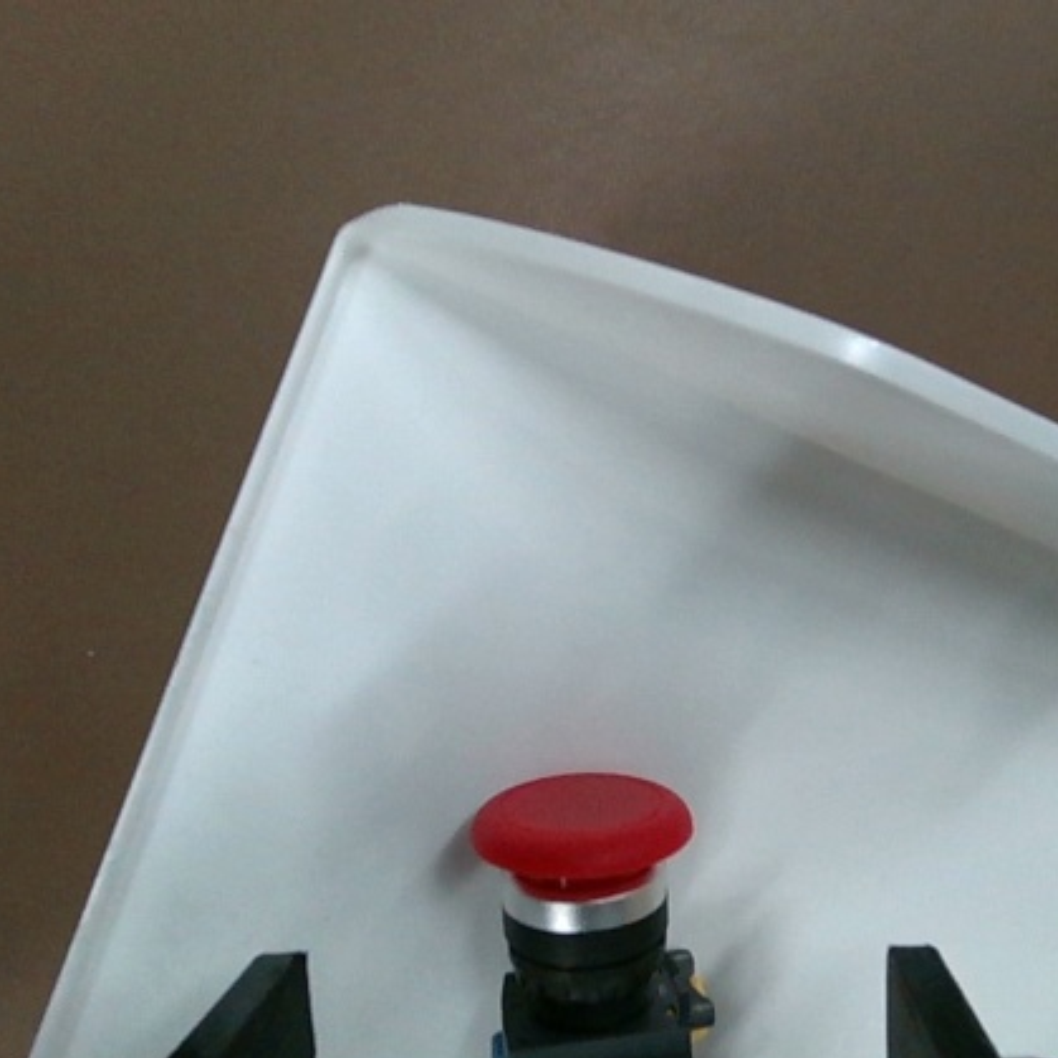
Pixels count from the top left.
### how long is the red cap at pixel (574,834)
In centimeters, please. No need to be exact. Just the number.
4

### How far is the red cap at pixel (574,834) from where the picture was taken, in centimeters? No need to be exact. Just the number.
17

